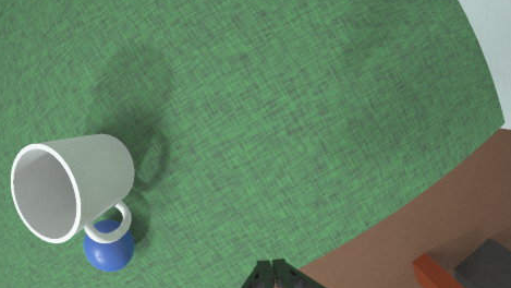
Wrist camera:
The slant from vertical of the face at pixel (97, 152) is 1 degree.
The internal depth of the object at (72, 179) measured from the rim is 4 inches.
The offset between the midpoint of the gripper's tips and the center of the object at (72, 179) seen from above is 8 inches.
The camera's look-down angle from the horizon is 84 degrees.
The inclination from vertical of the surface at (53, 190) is 1 degree.
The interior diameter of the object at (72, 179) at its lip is 3 inches.
